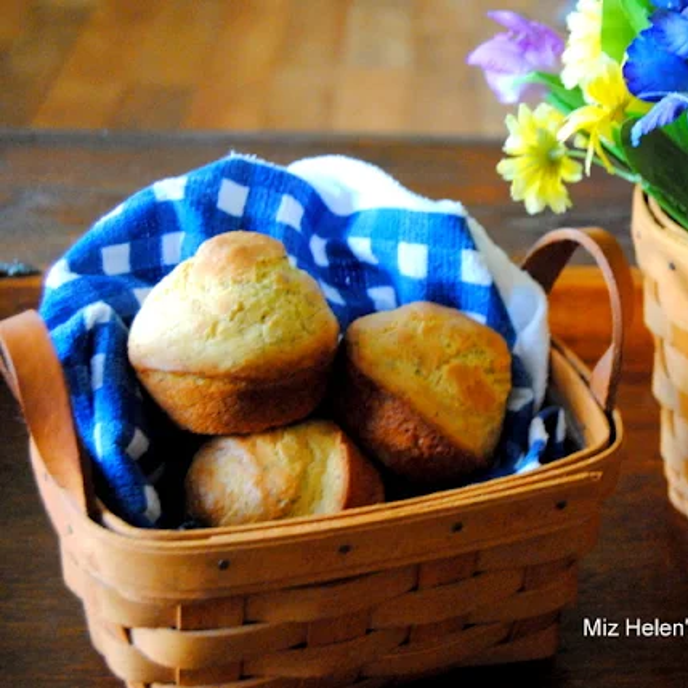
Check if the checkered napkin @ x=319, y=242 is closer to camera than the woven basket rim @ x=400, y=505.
No.
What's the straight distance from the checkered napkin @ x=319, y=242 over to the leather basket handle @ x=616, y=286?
146 millimetres.
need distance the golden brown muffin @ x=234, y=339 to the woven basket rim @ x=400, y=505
91 millimetres.
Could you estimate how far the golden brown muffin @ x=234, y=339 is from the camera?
617 millimetres.
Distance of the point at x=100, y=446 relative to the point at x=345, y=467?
86 millimetres.
